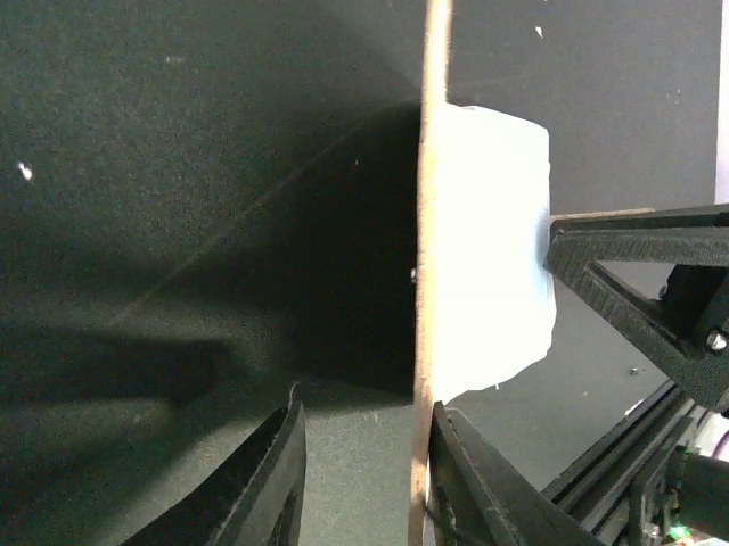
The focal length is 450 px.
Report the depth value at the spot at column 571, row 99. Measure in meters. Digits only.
0.230

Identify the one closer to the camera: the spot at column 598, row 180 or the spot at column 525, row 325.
spot at column 525, row 325

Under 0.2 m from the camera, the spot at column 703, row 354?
yes

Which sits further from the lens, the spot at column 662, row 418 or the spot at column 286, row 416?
spot at column 662, row 418

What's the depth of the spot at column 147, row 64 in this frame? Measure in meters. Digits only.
0.087

